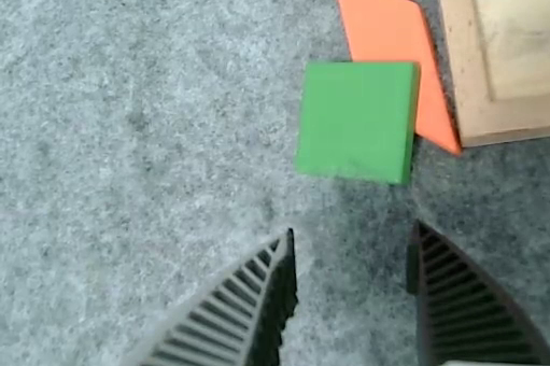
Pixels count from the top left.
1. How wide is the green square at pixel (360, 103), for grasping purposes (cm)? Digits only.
3.4
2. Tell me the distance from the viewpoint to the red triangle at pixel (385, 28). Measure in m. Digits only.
0.154
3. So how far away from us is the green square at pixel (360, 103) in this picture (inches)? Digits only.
5.7
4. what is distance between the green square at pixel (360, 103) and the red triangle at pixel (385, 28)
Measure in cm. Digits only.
2.8
